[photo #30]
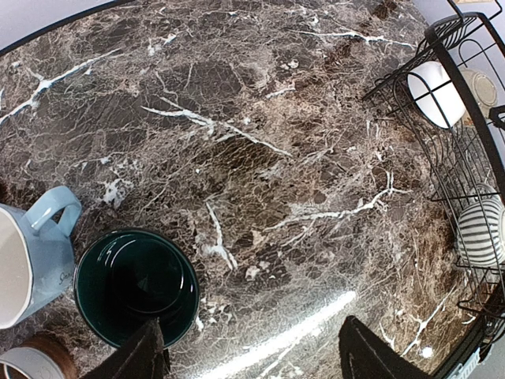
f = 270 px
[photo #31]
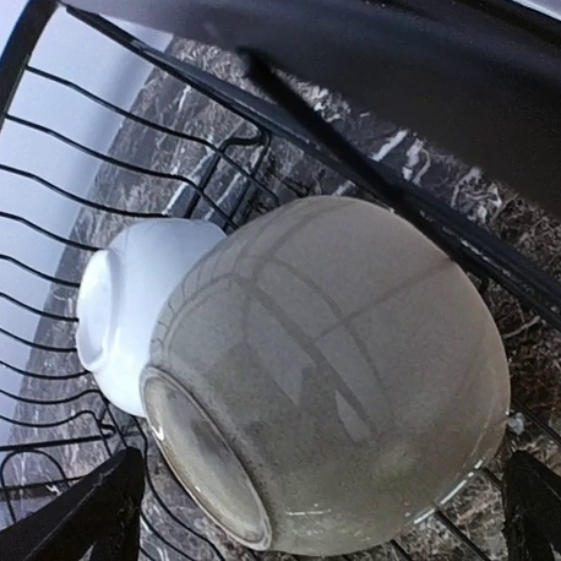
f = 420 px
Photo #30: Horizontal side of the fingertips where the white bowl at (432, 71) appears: right
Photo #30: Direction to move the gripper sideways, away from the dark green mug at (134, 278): right.
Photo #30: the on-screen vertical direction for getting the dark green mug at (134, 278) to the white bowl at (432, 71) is up
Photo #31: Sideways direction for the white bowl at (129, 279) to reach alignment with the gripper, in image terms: right.
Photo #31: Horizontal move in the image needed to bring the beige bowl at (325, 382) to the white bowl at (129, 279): left.
